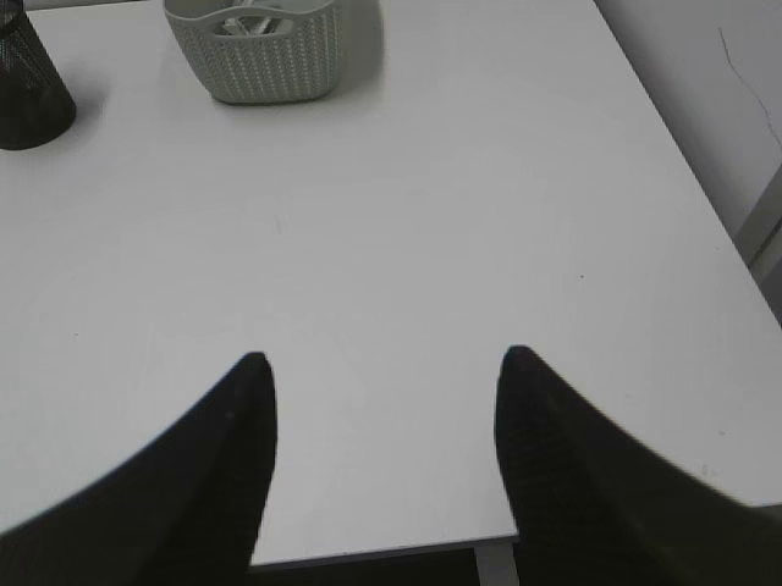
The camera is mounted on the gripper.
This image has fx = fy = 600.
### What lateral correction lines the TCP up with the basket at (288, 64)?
left 7.2 cm

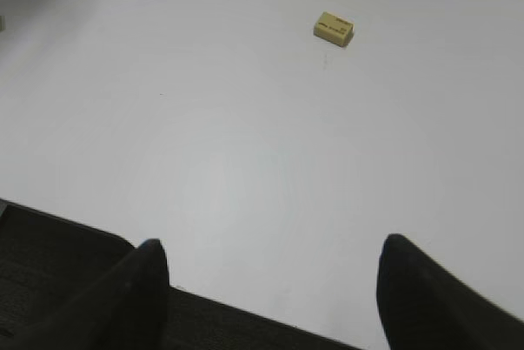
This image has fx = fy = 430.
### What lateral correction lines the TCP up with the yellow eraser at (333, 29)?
right 5.9 cm

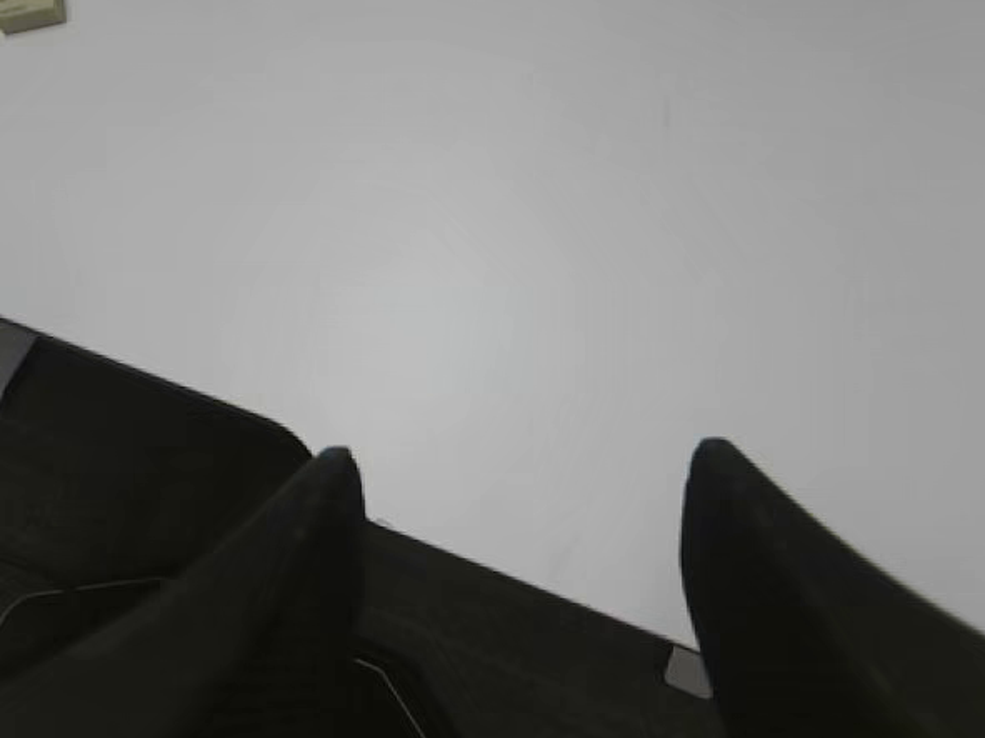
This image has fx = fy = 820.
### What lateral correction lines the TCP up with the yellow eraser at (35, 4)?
left 23.7 cm

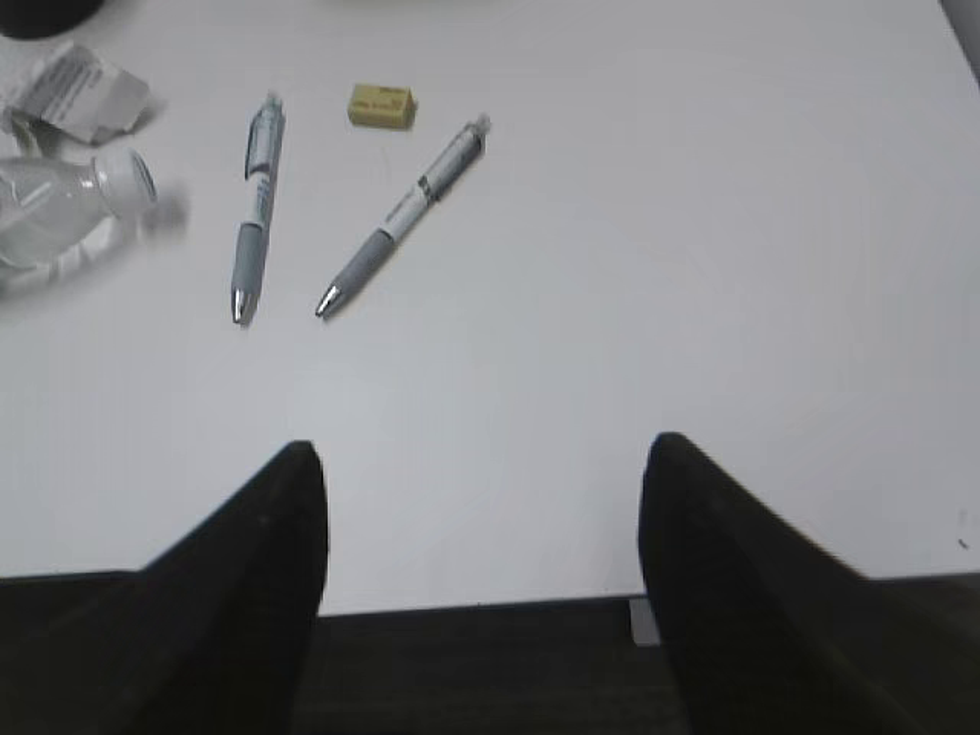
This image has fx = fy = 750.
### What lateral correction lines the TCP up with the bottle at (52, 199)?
left 20.0 cm

